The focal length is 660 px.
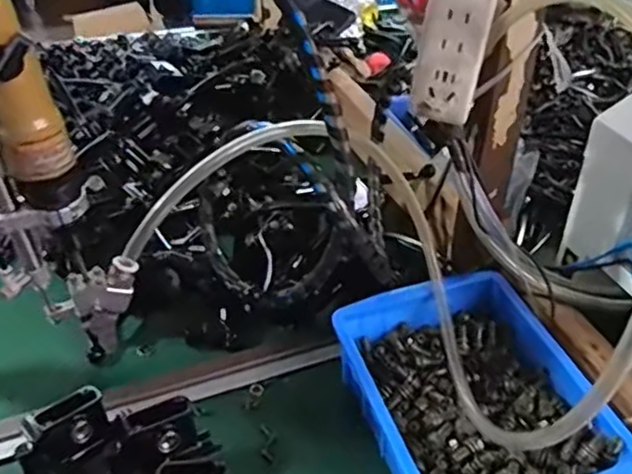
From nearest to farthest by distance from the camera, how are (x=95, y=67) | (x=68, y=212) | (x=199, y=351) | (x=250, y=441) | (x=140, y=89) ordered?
1. (x=68, y=212)
2. (x=250, y=441)
3. (x=199, y=351)
4. (x=140, y=89)
5. (x=95, y=67)

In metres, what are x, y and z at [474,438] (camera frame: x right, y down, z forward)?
(0.131, 0.165, 0.528)

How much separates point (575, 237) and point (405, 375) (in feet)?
0.779

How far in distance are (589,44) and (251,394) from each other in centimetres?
93.7

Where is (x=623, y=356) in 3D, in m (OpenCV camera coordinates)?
(0.167, 0.065, 0.343)

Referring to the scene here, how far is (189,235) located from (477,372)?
1.129ft

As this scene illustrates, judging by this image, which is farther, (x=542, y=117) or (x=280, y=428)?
(x=542, y=117)

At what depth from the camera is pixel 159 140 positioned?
0.953 meters

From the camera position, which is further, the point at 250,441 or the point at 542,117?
the point at 542,117

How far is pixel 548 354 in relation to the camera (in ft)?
1.891

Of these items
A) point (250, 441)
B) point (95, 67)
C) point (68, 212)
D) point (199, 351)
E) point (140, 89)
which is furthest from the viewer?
point (95, 67)

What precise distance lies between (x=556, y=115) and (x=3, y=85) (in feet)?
2.623

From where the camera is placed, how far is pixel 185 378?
2.113ft

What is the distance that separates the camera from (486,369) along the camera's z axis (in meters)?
0.600

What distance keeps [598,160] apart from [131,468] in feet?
1.612

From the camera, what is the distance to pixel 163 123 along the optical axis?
95.0 cm

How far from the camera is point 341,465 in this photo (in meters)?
0.577

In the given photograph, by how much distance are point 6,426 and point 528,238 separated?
0.593 metres

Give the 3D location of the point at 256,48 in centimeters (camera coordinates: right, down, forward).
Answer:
(-8.6, -28.0, 98.3)

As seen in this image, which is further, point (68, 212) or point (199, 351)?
point (199, 351)

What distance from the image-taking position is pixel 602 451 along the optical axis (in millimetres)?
495

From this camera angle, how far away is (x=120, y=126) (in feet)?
3.087

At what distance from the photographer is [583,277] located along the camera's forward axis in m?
0.659
